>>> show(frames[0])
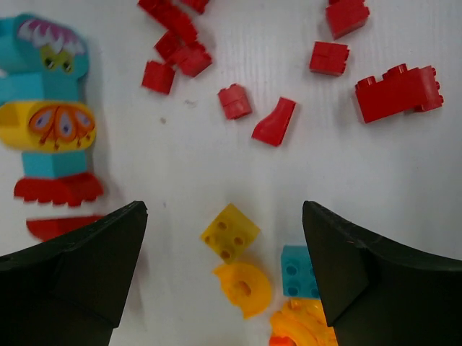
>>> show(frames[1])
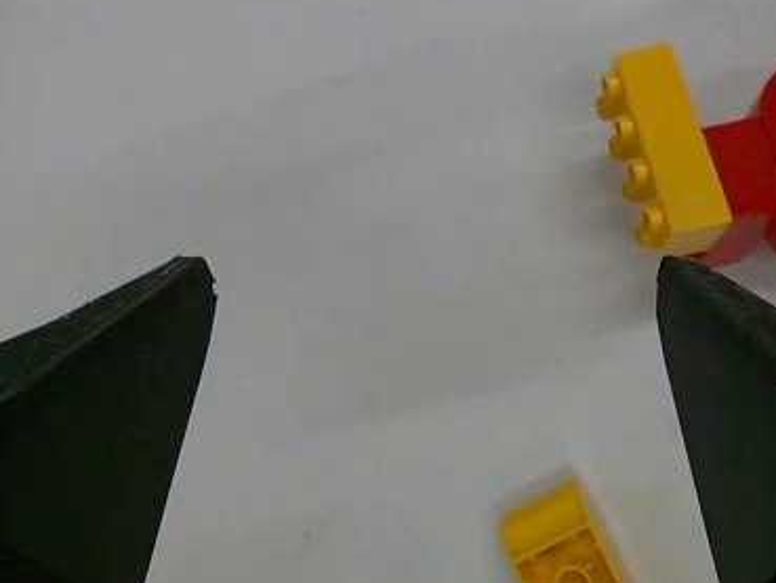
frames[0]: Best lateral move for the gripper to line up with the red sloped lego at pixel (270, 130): right.
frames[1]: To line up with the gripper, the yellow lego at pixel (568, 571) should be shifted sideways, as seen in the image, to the left.
